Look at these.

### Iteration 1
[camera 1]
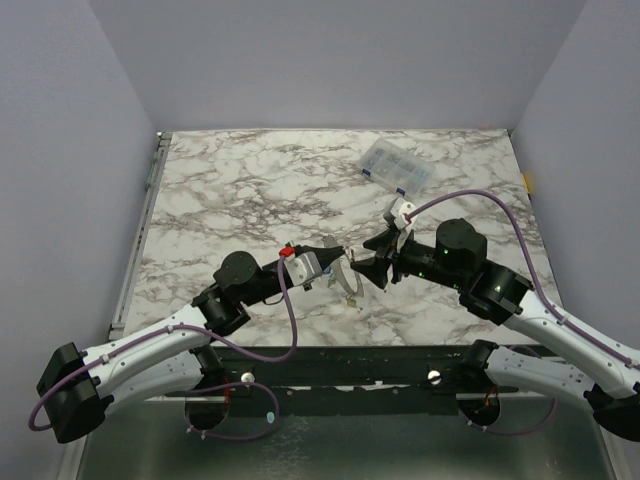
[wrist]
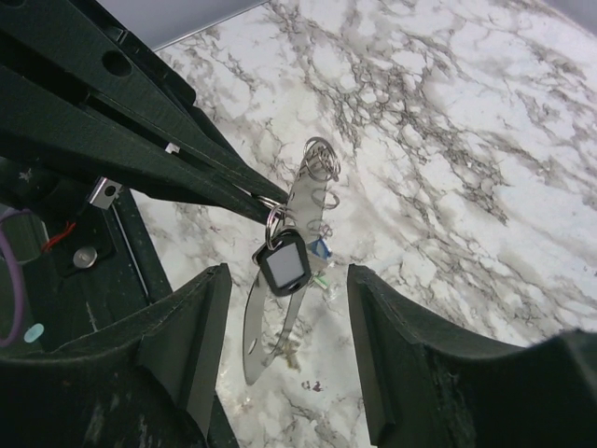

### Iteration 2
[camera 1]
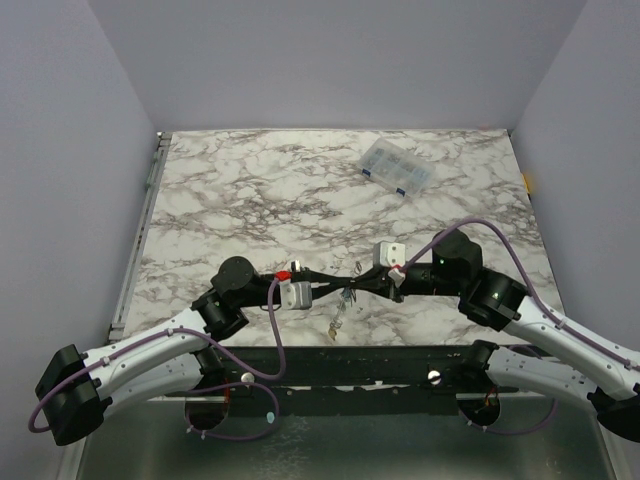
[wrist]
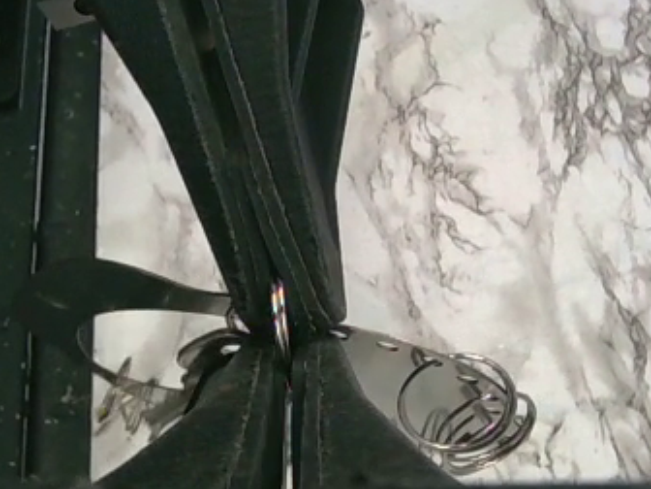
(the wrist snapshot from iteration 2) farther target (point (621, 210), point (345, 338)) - Point (621, 210).
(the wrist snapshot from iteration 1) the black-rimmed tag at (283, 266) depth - 153 mm.
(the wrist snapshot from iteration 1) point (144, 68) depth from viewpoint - 163 mm.
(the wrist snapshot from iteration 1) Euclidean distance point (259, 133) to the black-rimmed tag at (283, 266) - 400 mm.
